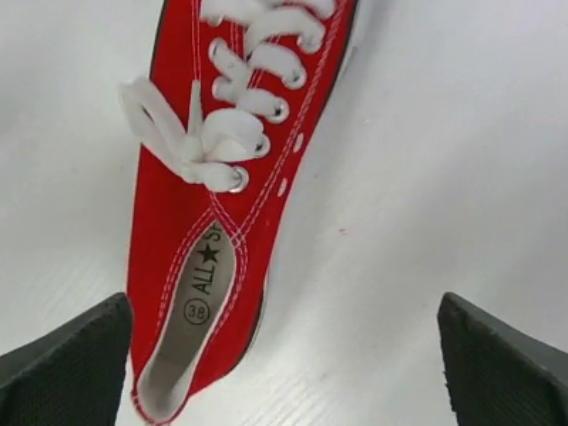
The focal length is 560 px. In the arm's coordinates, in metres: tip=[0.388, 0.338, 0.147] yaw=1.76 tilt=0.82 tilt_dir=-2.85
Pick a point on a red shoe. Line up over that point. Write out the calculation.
Red shoe: pixel (265, 0)
Where the gripper would land: (312, 257)
Gap right in the image ≈ -0.016 m
Gap up in the image ≈ 0.110 m
Image right, in the arm's axes = (cos(yaw), sin(yaw)) = (cos(1.76), sin(1.76)) = (-0.188, 0.982)
Image up, in the arm's axes = (-sin(yaw), cos(yaw)) = (-0.982, -0.188)
Move = gap right × image right + gap up × image up = -0.016 × (-0.188, 0.982) + 0.110 × (-0.982, -0.188) = (-0.105, -0.036) m
Goal = tip + move = (0.388, 0.338) + (-0.105, -0.036) = (0.283, 0.302) m
Length of the move = √((-0.105)² + (-0.036)²) = 0.111 m
Lined up to begin with (within 0.02 m)? 0.111 ≥ 0.02, so no
